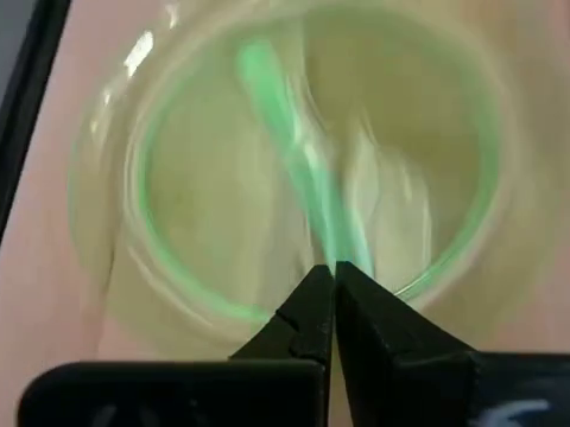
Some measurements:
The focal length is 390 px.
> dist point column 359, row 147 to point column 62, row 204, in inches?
4.6
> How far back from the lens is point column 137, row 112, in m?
0.163
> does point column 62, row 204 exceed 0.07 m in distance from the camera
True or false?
True.
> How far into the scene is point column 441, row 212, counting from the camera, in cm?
11.6
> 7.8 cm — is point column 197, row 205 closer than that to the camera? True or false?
False.
